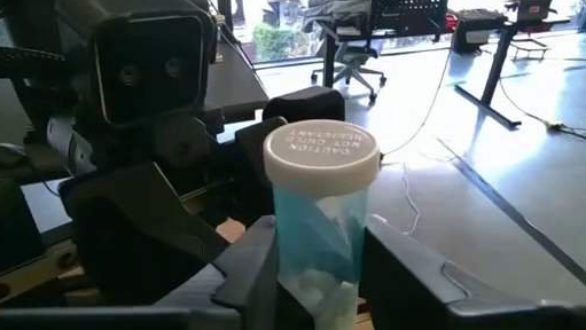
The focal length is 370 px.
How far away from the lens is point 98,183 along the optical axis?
0.397ft

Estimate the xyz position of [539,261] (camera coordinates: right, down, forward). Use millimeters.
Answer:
(1168, 459, 1761)

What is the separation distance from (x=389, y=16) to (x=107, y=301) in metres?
2.167

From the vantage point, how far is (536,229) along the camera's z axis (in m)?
1.932

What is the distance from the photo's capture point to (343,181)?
84 millimetres

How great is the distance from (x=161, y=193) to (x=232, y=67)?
1.016 metres

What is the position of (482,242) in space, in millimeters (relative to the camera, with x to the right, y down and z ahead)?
(949, 389, 1868)

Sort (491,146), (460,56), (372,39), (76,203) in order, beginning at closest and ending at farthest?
(76,203) → (372,39) → (491,146) → (460,56)

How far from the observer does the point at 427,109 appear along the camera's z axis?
3.032 m

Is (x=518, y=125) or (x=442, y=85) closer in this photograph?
(x=518, y=125)

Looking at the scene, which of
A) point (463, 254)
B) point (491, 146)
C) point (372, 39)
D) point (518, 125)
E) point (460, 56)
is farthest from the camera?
point (460, 56)

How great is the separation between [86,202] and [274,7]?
143.98 inches

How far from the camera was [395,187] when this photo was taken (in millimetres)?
2235

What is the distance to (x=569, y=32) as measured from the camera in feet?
15.106

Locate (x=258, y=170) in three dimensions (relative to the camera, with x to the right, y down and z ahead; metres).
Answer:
(-0.014, 0.002, 0.153)

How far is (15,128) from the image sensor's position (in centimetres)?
92.1

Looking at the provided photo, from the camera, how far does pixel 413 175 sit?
2.327 meters

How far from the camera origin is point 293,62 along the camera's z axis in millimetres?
3738

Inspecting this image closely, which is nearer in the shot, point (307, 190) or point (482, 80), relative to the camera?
point (307, 190)

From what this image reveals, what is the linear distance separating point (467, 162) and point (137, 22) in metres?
2.591

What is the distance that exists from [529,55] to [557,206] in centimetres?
250.3
